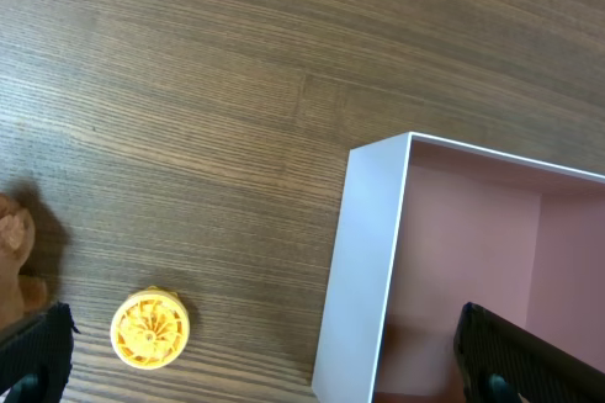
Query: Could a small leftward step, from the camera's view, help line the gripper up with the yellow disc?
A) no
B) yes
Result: B
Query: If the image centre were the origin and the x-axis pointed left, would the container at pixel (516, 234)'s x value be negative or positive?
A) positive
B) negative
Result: B
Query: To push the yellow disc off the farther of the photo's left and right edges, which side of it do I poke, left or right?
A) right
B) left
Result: B
